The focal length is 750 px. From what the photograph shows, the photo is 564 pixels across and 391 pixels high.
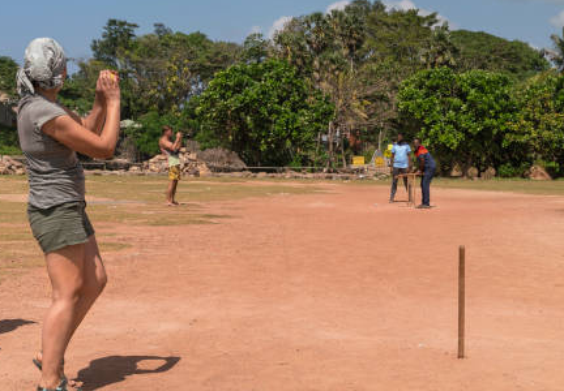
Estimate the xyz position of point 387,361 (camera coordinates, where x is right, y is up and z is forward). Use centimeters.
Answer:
(79, -126, 571)

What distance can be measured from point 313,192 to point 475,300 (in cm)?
2112

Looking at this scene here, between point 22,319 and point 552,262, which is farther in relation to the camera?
point 552,262

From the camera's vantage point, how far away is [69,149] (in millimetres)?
4575

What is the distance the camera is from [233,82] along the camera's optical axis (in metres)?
42.5

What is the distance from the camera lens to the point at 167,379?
17.0 ft

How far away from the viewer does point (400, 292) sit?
869 cm

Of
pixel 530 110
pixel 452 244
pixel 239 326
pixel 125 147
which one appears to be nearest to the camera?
pixel 239 326

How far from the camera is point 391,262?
10.9m

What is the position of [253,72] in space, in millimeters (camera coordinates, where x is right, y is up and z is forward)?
(-1601, 7012, 42942)

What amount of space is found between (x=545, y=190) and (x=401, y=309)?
24782mm

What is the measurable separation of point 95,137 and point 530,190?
28554 mm

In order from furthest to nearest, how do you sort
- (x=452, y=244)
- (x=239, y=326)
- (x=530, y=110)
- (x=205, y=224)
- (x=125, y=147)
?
(x=125, y=147)
(x=530, y=110)
(x=205, y=224)
(x=452, y=244)
(x=239, y=326)

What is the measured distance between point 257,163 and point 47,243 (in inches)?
1603

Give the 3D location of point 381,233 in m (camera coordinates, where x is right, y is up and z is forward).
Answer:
(1.90, -0.73, 14.40)

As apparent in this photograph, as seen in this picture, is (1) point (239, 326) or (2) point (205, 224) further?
(2) point (205, 224)

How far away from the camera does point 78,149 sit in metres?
4.43

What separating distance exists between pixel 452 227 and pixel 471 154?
30257 millimetres

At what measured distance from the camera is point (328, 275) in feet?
31.9

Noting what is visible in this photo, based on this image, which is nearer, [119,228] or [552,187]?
[119,228]

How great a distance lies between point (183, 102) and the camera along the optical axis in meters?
60.0

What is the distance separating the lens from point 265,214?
18617 mm

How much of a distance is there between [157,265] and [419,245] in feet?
15.4
